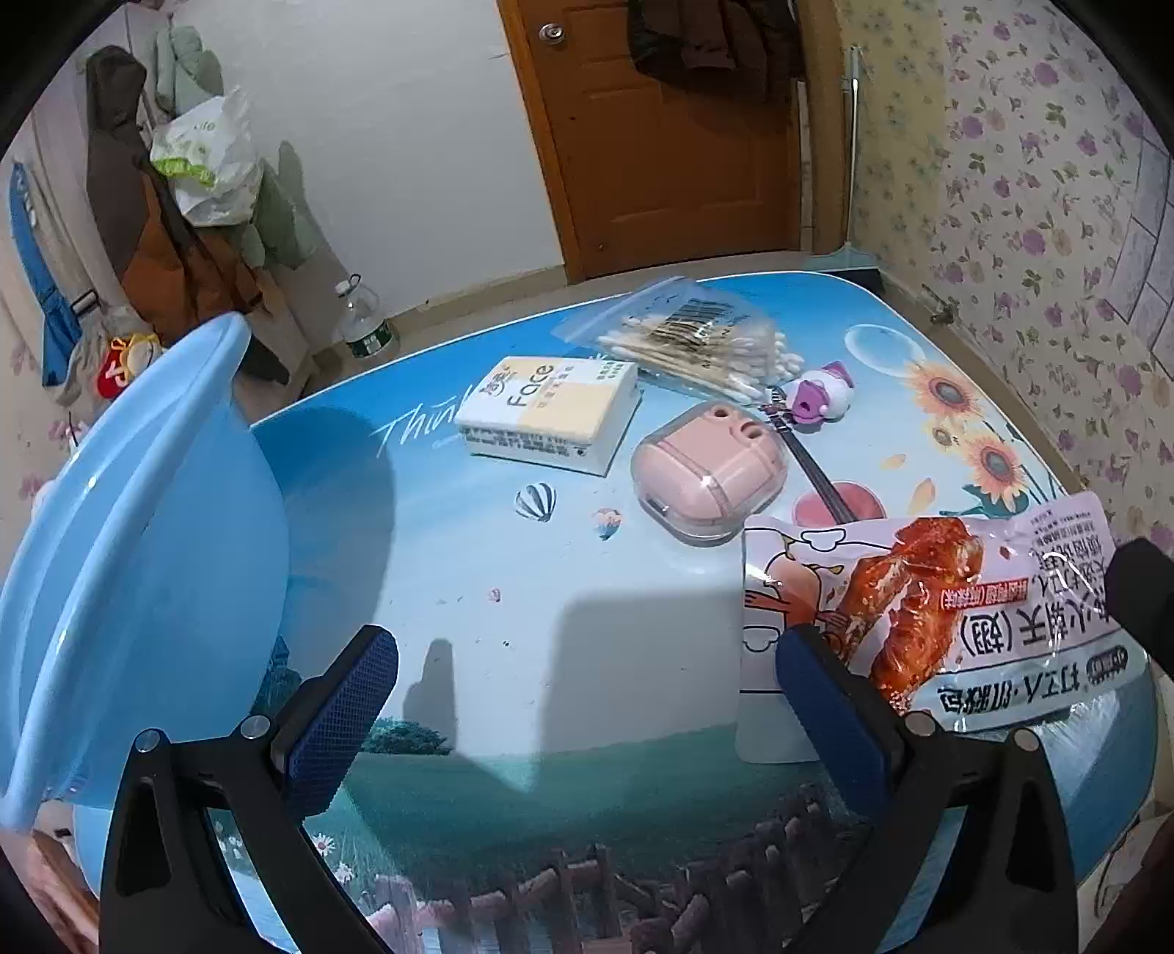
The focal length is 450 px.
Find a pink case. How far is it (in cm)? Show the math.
Pixel: (709, 478)
Endpoints: (668, 423), (750, 515)
Span in pixels = √((750 − 668)² + (515 − 423)²) = 123 px
Physical span ≈ 3.8 cm
Depth = focal length × physical span ÷ span in pixels = 450 × 3.8 ÷ 123 = 13.9 cm
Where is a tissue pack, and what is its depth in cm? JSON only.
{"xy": [547, 415], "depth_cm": 16.4}
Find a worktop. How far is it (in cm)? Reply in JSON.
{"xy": [558, 588], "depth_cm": 14.3}
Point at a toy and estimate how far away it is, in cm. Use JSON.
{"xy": [826, 393], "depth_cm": 15.5}
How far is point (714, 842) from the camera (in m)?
0.086
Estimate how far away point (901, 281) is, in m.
1.021
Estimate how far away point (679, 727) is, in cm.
10.8
